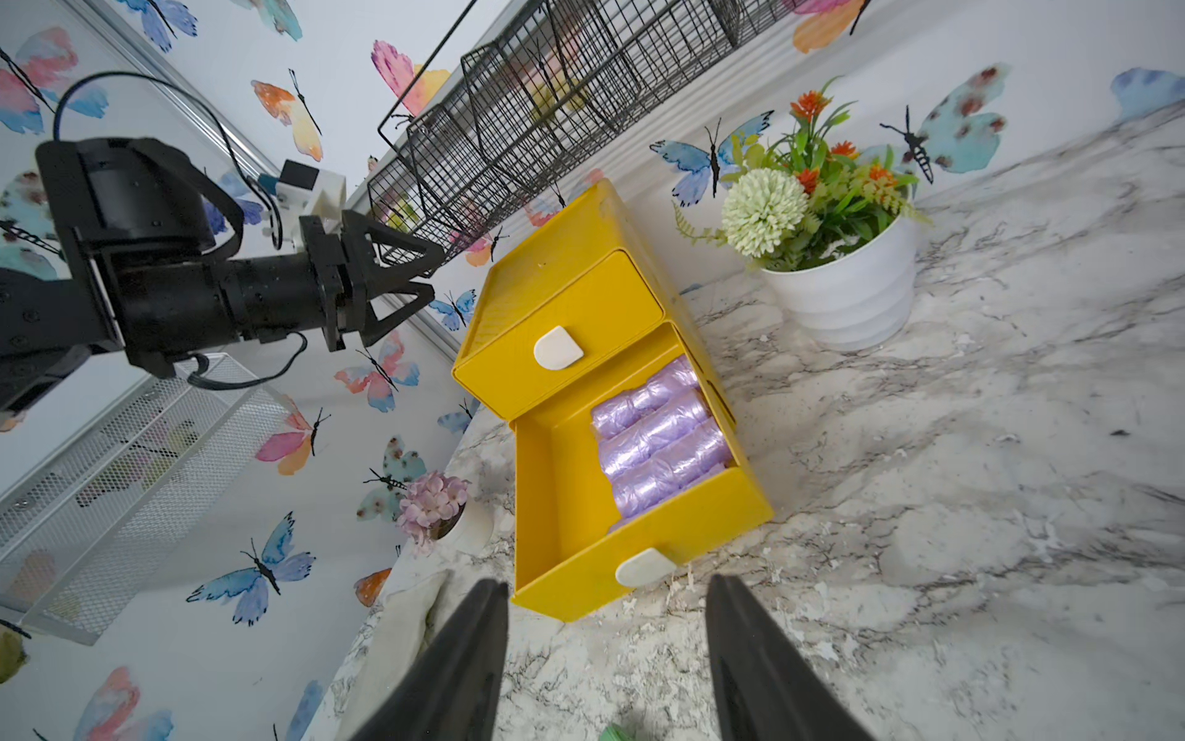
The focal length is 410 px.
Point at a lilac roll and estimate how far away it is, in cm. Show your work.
Pixel: (627, 449)
Opposite edges: (601, 465), (705, 402)
Span in pixels = √((705 - 601)² + (465 - 402)²) = 122 px
Physical span ≈ 10.0 cm
Distance = focal length · physical span / span in pixels = 410 · 10.0 / 122 = 33.6 cm
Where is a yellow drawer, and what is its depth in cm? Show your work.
Pixel: (607, 310)
Opposite edges: (478, 398), (643, 281)
Span in pixels = √((643 - 478)² + (398 - 281)²) = 202 px
Physical span ≈ 18.0 cm
Distance = focal length · physical span / span in pixels = 410 · 18.0 / 202 = 36.5 cm
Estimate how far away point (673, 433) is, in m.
0.338
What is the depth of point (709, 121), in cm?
48.3
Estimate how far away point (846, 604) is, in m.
0.283
